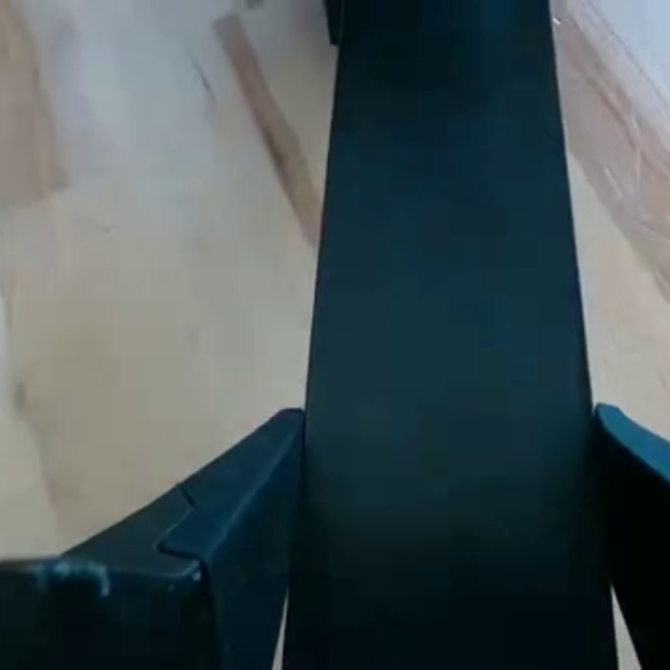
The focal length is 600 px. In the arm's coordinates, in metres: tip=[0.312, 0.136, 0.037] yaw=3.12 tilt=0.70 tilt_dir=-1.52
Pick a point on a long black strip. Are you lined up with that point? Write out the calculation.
Long black strip: pixel (453, 579)
Going straight down, the gripper lands at: (446, 438)
Error right in the picture ≈ -0.001 m
Error up in the picture ≈ -0.023 m
Picture right, in the arm's axes = (cos(yaw), sin(yaw)) = (cos(3.12), sin(3.12)) = (-1.000, 0.022)
Picture up, in the arm's axes = (-sin(yaw), cos(yaw)) = (-0.022, -1.000)
Move = error right * picture right + error up * picture up = -0.001 * (-1.000, 0.022) + (-0.023) * (-0.022, -1.000) = (0.002, 0.023) m
Goal = tip + move = (0.312, 0.136) + (0.002, 0.023) = (0.314, 0.159) m
Distance to move = sqrt(0.002^2 + 0.023^2) = 0.023 m
Lined up (within 0.02 m)? 0.023 >= 0.02, so no
